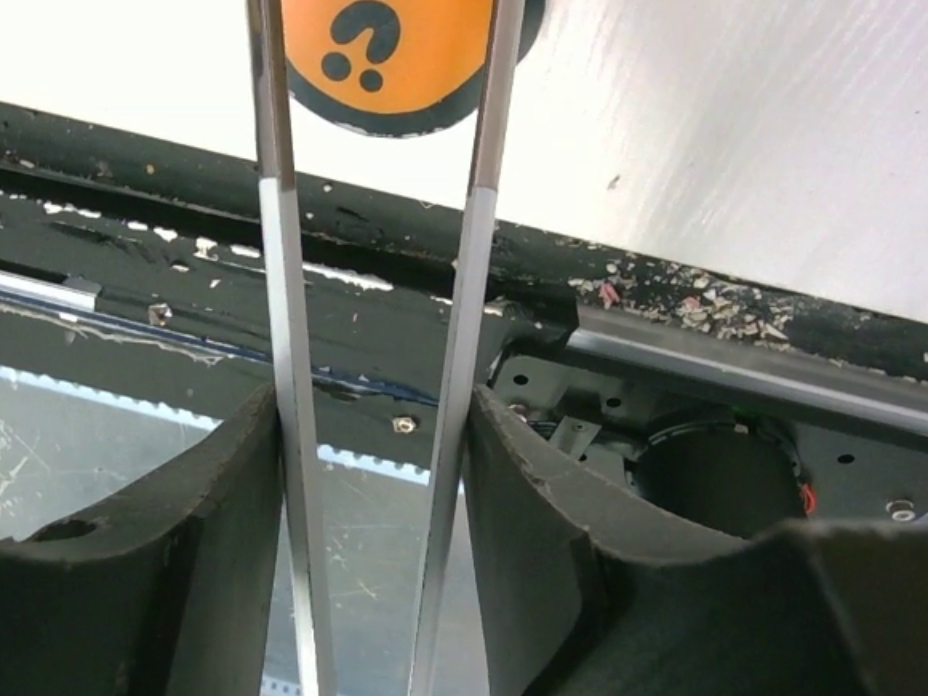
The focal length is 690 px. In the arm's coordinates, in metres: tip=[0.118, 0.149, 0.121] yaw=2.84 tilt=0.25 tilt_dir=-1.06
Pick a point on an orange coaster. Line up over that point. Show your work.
Orange coaster: pixel (391, 15)
Spot straight below the gripper: (439, 145)
Gap right in the image ≈ -0.017 m
Gap up in the image ≈ 0.043 m
Image right, in the arm's axes = (cos(yaw), sin(yaw)) = (cos(2.84), sin(2.84)) = (-0.955, 0.297)
Image up, in the arm's axes = (-sin(yaw), cos(yaw)) = (-0.297, -0.955)
Move = gap right × image right + gap up × image up = -0.017 × (-0.955, 0.297) + 0.043 × (-0.297, -0.955) = (0.003, -0.046) m
Goal = tip + move = (0.118, 0.149) + (0.003, -0.046) = (0.121, 0.103) m
Distance to move = √(0.003² + (-0.046)²) = 0.046 m
Lined up before the move (within 0.02 m)? 0.046 ≥ 0.02, so no
